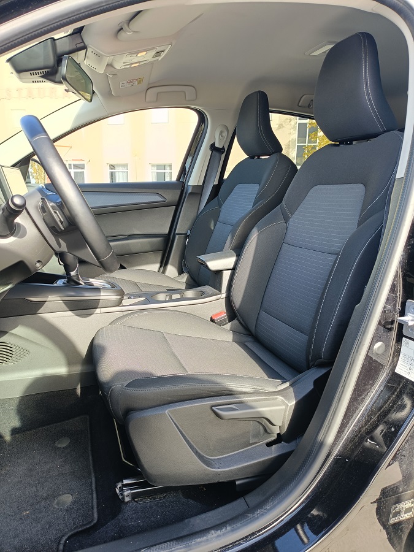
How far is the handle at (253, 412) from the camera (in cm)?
81.1
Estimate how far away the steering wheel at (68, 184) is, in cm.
85.7
